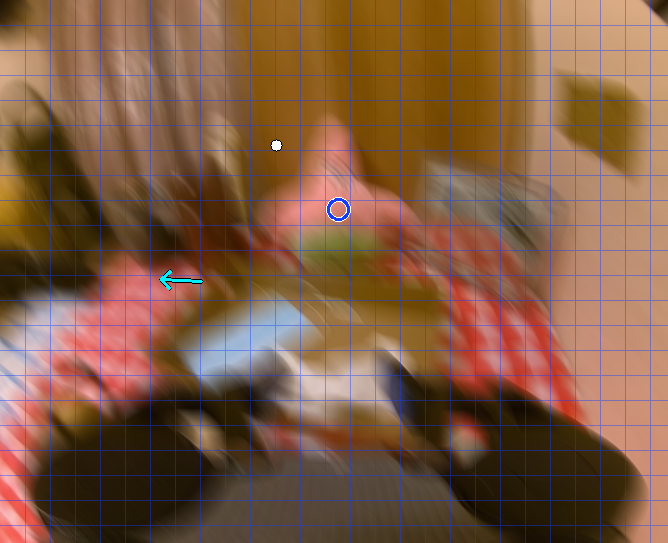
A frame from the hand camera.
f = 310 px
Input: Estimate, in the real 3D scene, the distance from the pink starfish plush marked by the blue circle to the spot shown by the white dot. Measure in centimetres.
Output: 21.5 centimeters
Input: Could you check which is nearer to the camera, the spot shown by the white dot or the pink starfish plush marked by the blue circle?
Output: the pink starfish plush marked by the blue circle
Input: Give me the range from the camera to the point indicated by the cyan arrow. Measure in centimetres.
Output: 57.4 centimeters
